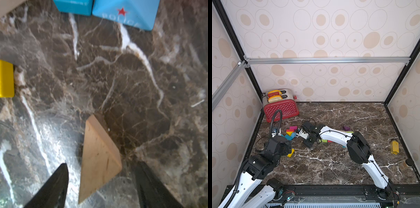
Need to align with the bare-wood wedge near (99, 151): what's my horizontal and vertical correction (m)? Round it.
0.00 m to the left and 0.02 m up to line up with the bare-wood wedge near (99, 151).

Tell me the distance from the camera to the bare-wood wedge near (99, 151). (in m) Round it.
0.08 m from the camera.

